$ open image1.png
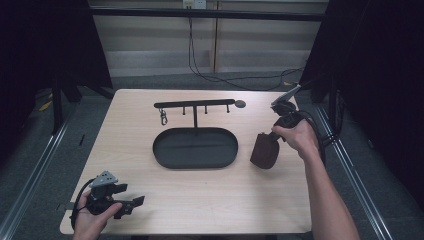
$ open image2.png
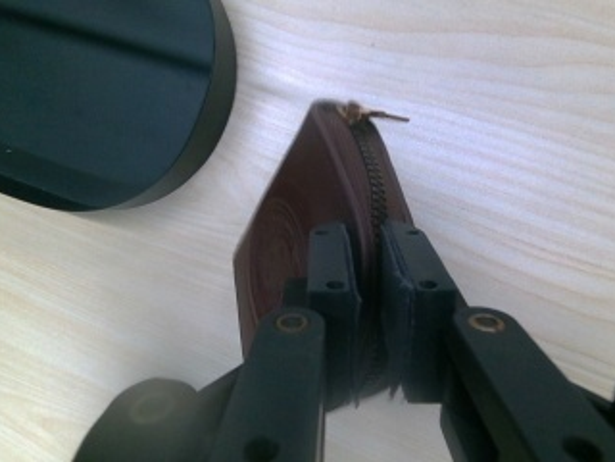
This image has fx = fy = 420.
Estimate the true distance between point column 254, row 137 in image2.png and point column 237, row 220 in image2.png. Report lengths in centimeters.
4.5 cm.
